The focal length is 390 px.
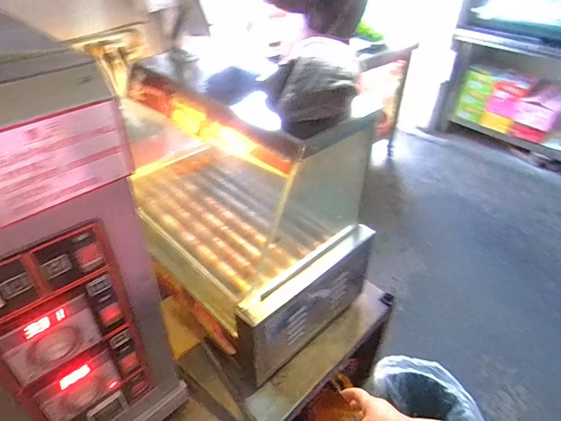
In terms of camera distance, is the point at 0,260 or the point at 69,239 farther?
the point at 69,239

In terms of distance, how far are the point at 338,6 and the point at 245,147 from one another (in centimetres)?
95.0

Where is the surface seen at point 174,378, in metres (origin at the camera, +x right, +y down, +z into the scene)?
(-0.189, 0.298, 0.694)

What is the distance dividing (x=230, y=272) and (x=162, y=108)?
346mm

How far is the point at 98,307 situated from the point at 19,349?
8.7 cm

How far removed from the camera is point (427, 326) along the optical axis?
5.810 ft

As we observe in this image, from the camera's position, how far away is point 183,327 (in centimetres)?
89.5

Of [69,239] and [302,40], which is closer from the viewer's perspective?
[69,239]

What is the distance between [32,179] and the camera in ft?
1.134

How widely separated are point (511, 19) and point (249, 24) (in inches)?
57.10

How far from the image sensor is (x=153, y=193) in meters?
0.978

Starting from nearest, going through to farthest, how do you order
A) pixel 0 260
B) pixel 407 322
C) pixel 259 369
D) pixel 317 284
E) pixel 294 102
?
pixel 0 260 < pixel 294 102 < pixel 259 369 < pixel 317 284 < pixel 407 322

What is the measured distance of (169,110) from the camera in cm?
75.6

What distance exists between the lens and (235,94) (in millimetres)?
714

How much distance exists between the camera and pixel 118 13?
3.821ft

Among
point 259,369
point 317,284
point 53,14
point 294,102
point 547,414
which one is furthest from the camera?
point 547,414

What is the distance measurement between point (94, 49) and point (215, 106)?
2.063 ft

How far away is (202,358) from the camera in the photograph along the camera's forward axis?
2.696ft

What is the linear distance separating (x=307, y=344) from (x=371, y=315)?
203mm

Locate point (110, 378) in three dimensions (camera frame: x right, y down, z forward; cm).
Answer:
(-24.0, 23.6, 55.0)

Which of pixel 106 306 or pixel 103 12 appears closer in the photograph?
pixel 106 306

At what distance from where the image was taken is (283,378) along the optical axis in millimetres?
765

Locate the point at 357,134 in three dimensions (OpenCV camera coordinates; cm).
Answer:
(12.6, -12.5, 63.9)
